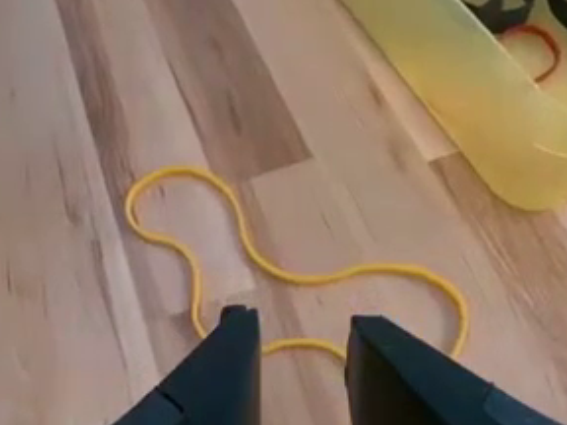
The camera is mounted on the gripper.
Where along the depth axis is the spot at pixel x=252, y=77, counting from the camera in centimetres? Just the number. 30.2
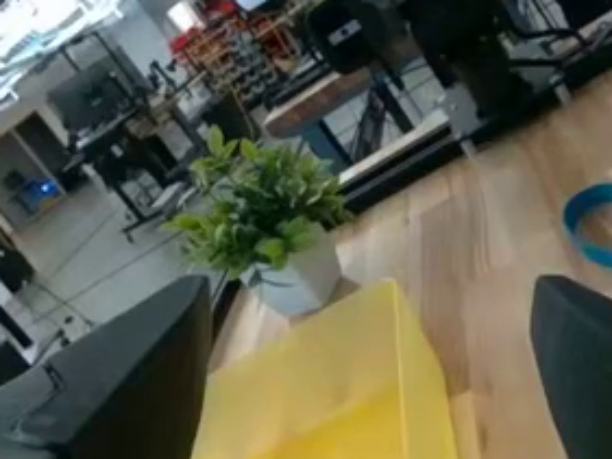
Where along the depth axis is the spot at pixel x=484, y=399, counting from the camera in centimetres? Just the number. 40.4
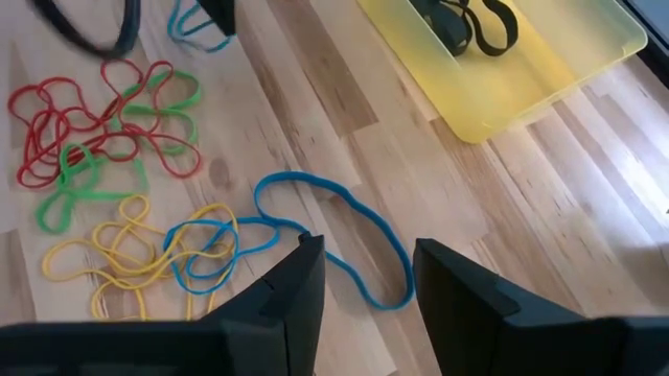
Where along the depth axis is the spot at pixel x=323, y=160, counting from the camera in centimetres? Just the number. 30.3
